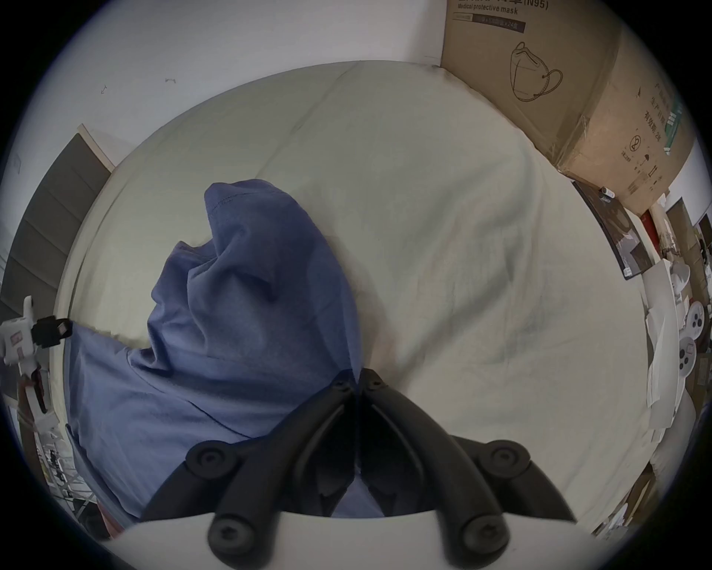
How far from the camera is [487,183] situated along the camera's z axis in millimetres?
157

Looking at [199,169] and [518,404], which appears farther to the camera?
[199,169]

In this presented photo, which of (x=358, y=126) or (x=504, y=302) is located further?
(x=358, y=126)

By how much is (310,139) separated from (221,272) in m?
0.177

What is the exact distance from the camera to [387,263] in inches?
5.19

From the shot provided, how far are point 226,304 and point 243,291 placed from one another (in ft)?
0.045

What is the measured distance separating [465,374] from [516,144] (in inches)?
12.06

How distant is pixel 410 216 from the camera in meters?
0.145

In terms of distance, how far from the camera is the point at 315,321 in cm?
12.1

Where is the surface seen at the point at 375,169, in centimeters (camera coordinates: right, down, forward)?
(1.7, -10.2, 16.6)

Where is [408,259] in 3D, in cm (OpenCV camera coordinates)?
(3.4, -1.7, 13.2)

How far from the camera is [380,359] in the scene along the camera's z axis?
111 millimetres

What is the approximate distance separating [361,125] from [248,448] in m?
0.286

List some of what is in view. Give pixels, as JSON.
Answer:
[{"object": "brown cardboard box", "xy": [570, 89]}]

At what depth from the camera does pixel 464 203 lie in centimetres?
14.8

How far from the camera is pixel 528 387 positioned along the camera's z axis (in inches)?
3.79

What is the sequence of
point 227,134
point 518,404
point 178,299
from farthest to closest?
point 227,134, point 178,299, point 518,404

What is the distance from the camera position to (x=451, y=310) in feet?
0.388
